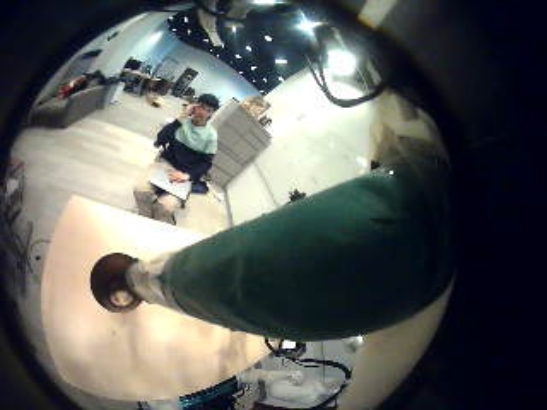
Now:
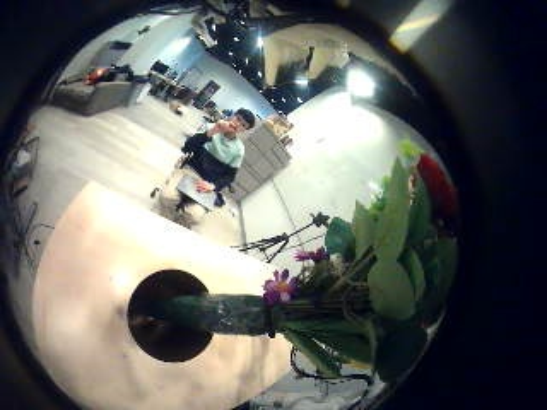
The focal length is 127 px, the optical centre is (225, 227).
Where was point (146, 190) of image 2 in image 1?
[128, 188]
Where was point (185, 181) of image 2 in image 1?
[158, 174]
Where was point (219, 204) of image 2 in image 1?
[203, 191]
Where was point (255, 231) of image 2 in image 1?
[241, 213]
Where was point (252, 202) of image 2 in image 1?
[236, 185]
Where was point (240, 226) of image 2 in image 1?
[226, 210]
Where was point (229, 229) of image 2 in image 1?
[216, 215]
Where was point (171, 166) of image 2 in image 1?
[152, 161]
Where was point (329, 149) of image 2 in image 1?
[309, 125]
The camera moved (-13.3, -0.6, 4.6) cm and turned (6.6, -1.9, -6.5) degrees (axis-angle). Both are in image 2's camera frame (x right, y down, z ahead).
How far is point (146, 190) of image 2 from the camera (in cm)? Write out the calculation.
Same point in image 1: (128, 188)
Lens distortion: too large to triangulate
Estimated depth ≈ 126.8 cm
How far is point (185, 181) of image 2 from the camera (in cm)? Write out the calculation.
Same point in image 1: (158, 174)
Lens distortion: too large to triangulate
Estimated depth ≈ 86.6 cm
